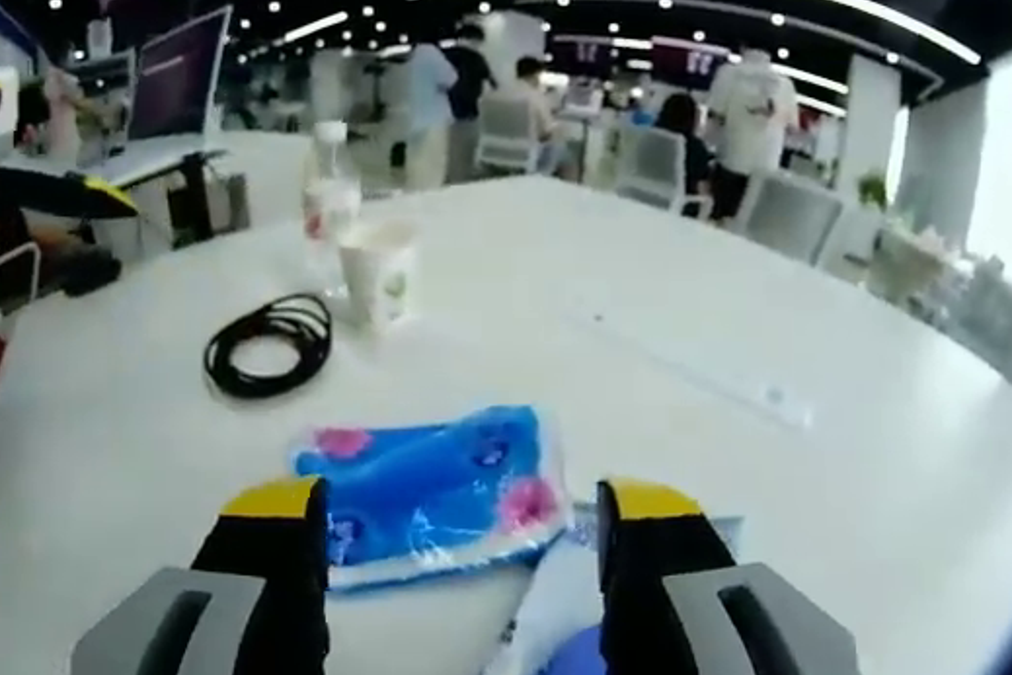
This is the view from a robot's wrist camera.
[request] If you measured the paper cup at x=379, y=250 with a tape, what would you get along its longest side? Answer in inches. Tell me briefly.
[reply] Somewhere around 3.8 inches.
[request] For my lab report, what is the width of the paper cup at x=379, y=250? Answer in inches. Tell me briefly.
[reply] I'd say 2.3 inches.
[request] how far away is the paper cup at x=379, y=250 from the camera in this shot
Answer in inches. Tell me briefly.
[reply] 12.7 inches.
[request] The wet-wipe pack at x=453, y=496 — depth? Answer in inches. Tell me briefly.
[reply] About 7.6 inches.
